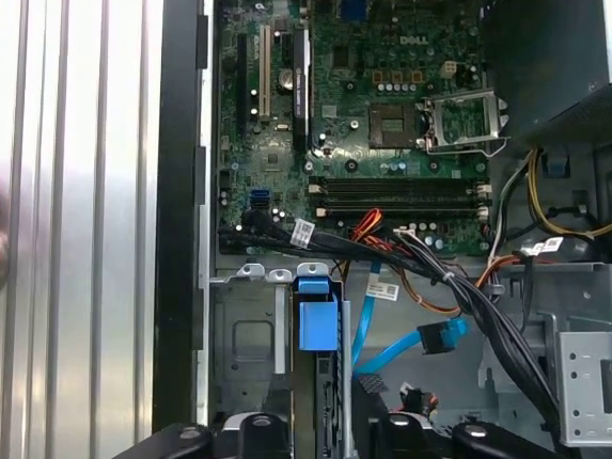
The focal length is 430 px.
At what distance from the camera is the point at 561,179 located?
1.316ft

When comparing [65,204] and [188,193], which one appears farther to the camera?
[65,204]

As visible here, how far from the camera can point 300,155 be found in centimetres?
38.4

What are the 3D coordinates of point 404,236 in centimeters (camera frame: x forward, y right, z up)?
(35.2, 8.1, -0.6)

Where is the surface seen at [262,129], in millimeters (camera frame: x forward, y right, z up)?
(385, -40, 91)

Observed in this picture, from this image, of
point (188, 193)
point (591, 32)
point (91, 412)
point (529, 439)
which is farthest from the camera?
point (91, 412)

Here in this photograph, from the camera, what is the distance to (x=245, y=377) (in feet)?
1.235

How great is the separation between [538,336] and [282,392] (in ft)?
0.860

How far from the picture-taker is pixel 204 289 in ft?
0.727

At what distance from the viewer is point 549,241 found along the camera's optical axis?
0.998 feet

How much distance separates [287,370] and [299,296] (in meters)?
0.042

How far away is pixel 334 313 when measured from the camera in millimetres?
234

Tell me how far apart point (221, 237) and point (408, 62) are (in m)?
0.236

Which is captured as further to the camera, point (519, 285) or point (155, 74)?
point (155, 74)

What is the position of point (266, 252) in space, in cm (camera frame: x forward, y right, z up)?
(38.3, -3.6, -2.1)

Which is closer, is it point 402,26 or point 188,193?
point 188,193

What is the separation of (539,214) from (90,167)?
0.405m

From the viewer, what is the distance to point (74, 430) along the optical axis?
371 mm

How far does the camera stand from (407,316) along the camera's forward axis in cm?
39.0

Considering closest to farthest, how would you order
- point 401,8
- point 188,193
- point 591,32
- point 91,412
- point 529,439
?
1. point 188,193
2. point 591,32
3. point 529,439
4. point 91,412
5. point 401,8

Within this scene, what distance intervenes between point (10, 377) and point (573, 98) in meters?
0.507

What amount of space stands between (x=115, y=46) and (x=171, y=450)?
0.417 metres

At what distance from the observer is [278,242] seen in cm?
31.6
